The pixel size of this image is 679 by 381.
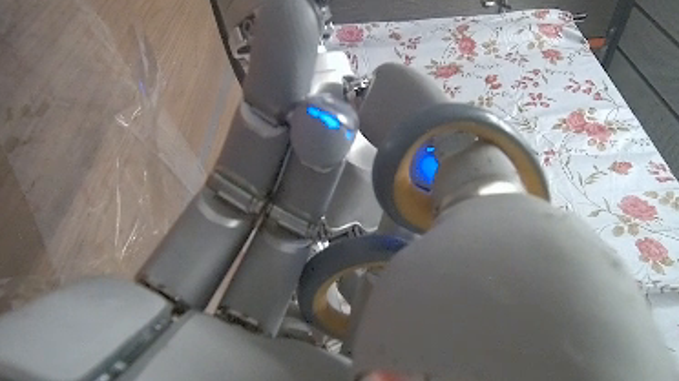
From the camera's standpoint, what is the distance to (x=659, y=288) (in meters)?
0.671

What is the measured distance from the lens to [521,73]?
1.091 metres

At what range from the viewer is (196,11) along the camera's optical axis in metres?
0.591

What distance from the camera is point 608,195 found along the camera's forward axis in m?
0.806

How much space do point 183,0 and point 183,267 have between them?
0.549m

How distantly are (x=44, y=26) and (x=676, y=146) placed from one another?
2.128m

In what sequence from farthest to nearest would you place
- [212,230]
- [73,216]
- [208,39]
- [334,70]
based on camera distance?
[208,39], [73,216], [334,70], [212,230]

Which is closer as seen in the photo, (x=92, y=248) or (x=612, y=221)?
(x=92, y=248)

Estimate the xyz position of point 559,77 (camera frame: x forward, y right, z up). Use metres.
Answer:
(1.066, 0.562, 0.261)

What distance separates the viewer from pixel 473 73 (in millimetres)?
1109

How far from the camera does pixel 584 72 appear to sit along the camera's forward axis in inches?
42.15

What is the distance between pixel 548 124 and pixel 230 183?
3.297 ft

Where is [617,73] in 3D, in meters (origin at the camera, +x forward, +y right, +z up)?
(2.081, 1.390, 0.526)

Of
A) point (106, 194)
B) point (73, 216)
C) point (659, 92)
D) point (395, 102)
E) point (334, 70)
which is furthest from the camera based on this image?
point (659, 92)

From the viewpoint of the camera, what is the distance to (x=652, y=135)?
1.837m

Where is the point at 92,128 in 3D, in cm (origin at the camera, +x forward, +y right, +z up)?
(34.2, -20.2, 4.5)

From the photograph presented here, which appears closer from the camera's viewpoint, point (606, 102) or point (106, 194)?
point (106, 194)

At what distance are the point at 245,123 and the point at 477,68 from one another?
44.58 inches

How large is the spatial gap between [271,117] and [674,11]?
224.5cm

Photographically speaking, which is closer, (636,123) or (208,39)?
(208,39)

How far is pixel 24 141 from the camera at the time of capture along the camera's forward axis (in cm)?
27.3

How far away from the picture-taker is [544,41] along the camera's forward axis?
117.3 centimetres

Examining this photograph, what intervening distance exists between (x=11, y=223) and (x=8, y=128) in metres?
0.055
